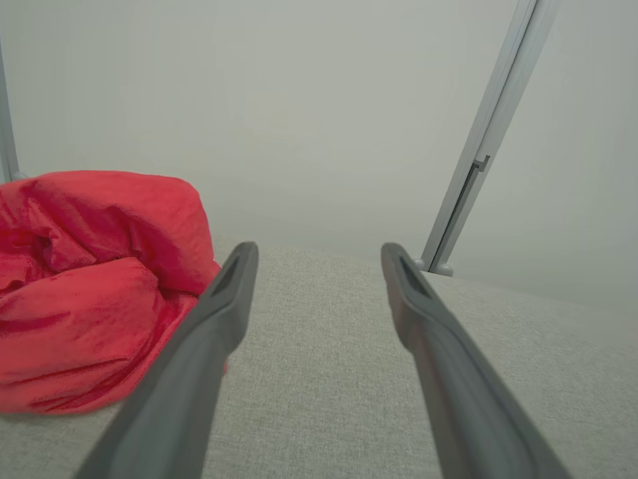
distance camera to the garment @ <65, 285> (mm): 197
the garment @ <65, 285> distance from the spot at <185, 359> (mm): 180
the spot at <537, 116> → the spot at <280, 259> length (mm): 562
nearer the camera, the spot at <489, 201> or the spot at <185, 359>: spot at <185, 359>
the spot at <537, 116> observed depth (mm): 592
spatial distance the spot at <108, 344> to the spot at <240, 291> (mm): 166
depth at the spot at <108, 344> (mm): 200
camera-to-spot at <145, 113> distance (mm): 657
